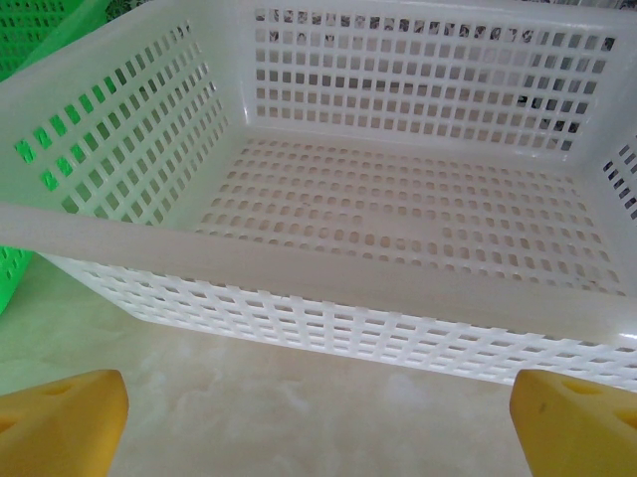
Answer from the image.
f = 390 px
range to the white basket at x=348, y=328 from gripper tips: 2 in.
